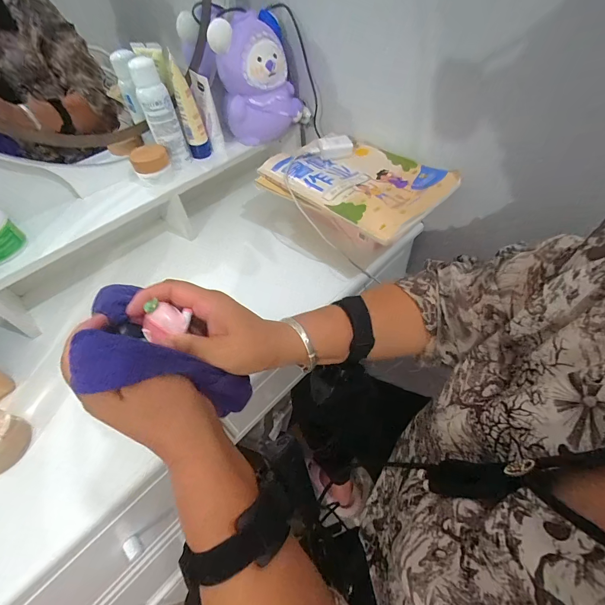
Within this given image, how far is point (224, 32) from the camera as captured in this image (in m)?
0.482

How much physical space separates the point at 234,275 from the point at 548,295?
42.0 cm

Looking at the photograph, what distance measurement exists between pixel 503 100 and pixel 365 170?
0.628 feet

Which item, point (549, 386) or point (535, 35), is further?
point (535, 35)

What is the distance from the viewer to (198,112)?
0.517 meters

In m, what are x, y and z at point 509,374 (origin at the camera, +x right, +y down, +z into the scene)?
(0.176, 0.061, 0.273)

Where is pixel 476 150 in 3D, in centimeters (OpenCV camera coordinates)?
(24.3, -21.3, 44.9)

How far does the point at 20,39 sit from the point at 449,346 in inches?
47.06

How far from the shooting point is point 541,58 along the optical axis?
34.5 cm

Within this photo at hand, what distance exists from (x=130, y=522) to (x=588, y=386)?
0.516 m

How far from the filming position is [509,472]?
20.3 centimetres

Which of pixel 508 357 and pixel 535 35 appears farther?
pixel 535 35

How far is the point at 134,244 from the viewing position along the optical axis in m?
0.621

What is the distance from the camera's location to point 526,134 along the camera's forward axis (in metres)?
0.408

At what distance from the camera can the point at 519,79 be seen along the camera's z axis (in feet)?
1.217

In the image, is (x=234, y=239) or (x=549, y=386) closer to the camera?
(x=549, y=386)

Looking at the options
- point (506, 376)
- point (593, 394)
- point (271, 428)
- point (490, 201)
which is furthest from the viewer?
point (271, 428)

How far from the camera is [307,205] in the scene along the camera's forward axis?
0.477 metres

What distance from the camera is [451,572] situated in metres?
0.201

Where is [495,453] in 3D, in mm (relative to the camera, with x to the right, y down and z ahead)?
(145, 113, 240)

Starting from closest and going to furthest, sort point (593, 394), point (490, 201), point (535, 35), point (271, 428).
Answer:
point (593, 394) → point (535, 35) → point (490, 201) → point (271, 428)

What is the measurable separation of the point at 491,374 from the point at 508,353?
2.4 centimetres

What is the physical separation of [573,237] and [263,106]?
0.477 meters
